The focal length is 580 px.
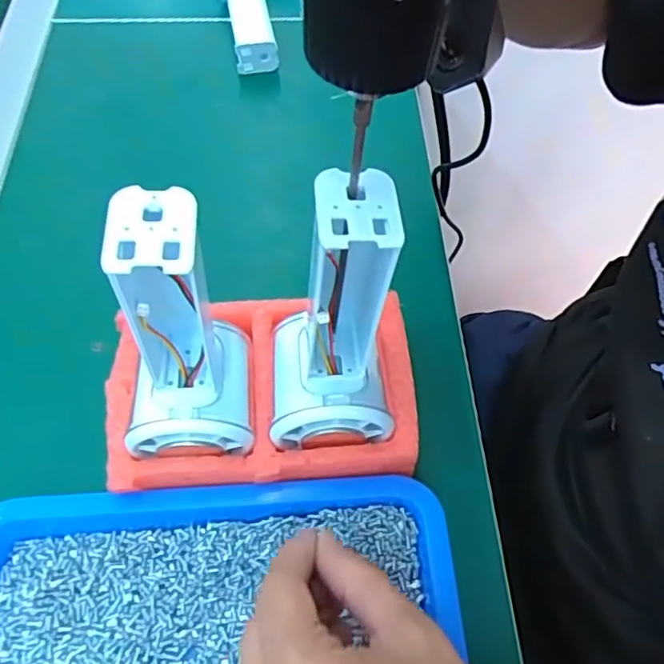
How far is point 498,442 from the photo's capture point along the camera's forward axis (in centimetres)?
41.0

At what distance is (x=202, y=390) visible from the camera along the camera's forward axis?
0.822 ft

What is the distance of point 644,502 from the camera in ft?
0.949

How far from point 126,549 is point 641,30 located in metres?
0.330

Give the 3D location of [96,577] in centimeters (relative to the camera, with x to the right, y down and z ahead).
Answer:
(-10.9, 11.3, 26.8)

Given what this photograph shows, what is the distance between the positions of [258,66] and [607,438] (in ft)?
1.208

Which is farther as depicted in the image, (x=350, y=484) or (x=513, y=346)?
(x=513, y=346)

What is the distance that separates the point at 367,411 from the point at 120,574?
0.456 feet

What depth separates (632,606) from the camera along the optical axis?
0.992ft

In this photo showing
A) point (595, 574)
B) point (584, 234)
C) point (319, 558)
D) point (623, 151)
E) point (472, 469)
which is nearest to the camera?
point (319, 558)

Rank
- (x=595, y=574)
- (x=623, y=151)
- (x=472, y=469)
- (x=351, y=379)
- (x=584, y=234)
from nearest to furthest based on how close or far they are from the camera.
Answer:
(x=351, y=379) → (x=472, y=469) → (x=595, y=574) → (x=623, y=151) → (x=584, y=234)

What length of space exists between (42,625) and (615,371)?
0.324 m

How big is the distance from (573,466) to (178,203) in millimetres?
288

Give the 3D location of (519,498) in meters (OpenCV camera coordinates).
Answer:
(0.123, 0.109, 0.380)

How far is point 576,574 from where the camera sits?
0.333m

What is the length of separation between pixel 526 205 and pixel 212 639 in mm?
593

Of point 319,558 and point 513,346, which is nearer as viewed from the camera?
point 319,558

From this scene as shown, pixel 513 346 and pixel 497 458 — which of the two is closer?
pixel 497 458

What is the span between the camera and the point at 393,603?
193mm

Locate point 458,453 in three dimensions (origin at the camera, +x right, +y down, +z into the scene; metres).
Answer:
(0.063, 0.060, 0.289)

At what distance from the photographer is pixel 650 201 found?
67.3cm

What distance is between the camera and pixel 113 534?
27.6cm

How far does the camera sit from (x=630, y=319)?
327mm
